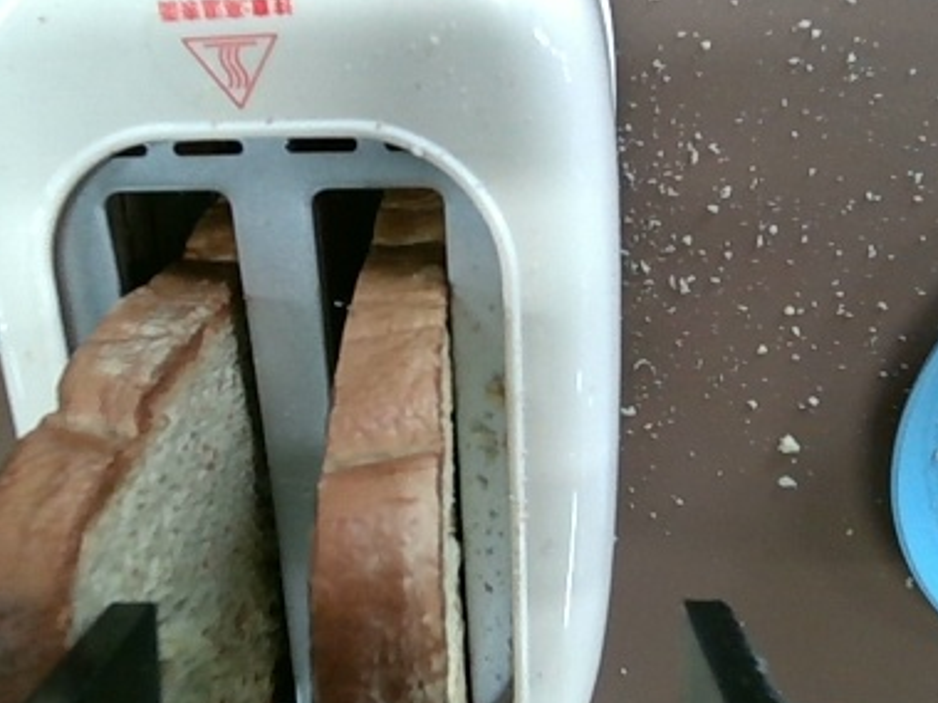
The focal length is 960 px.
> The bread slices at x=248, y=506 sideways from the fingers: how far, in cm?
left 4.0
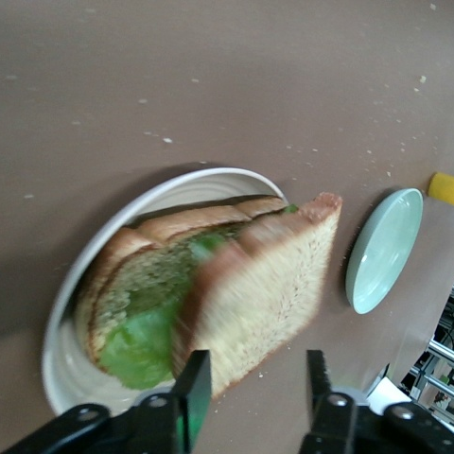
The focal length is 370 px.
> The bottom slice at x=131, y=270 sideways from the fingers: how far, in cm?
left 6.7
